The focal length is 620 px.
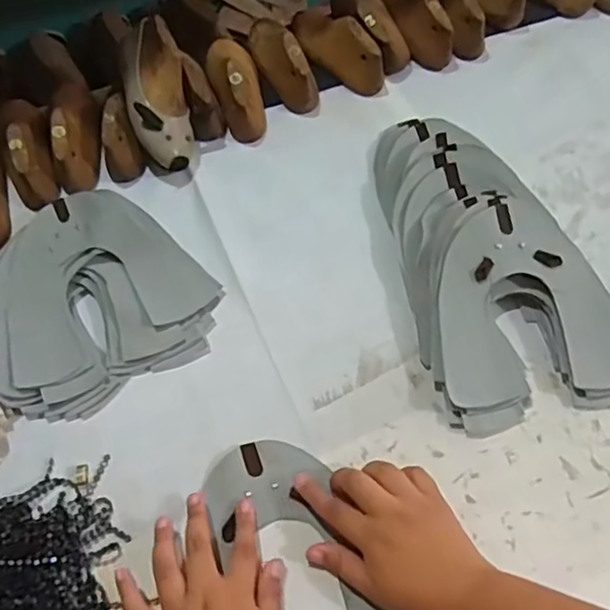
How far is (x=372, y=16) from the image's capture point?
0.648 metres

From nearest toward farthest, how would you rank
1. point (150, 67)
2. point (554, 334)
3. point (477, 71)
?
point (554, 334), point (150, 67), point (477, 71)

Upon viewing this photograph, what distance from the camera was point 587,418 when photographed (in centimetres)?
50.4

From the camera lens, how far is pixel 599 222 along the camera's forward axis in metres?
0.594

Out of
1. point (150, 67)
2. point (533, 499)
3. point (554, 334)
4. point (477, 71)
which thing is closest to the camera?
point (533, 499)

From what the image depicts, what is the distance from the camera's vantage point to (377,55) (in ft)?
2.084

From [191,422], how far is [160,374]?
51mm

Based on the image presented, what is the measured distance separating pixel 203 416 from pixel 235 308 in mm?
101

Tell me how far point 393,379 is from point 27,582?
1.012 feet

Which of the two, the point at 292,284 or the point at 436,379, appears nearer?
the point at 436,379

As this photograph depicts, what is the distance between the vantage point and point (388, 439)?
1.625 feet

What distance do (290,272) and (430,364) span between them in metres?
0.153

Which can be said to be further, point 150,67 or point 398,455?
point 150,67

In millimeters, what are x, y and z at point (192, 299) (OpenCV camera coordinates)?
(-99, -5, 547)

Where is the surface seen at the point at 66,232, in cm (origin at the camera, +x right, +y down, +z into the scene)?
(-21.3, -6.4, 55.5)

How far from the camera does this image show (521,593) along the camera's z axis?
37.7 cm

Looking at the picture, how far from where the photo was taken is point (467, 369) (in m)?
0.500

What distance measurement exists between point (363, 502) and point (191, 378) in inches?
7.03

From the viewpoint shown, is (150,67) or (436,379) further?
(150,67)

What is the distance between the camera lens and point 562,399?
0.511m

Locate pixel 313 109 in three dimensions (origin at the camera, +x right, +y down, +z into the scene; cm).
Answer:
(0.9, -20.7, 65.9)

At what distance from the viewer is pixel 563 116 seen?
2.121ft

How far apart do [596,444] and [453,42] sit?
17.78 inches
